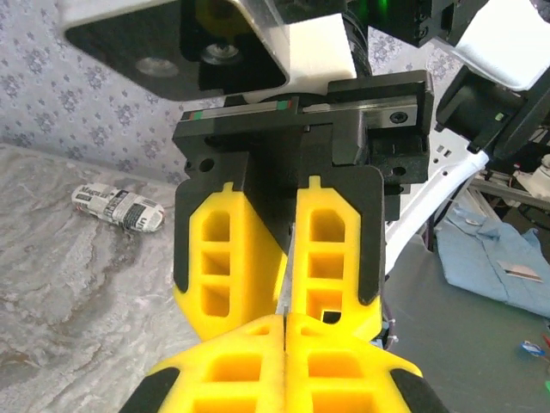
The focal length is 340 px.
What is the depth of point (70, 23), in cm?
6.7
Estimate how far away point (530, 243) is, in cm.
88.7
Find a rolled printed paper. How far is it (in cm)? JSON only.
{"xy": [118, 206], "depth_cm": 57.6}
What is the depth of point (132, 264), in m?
0.533
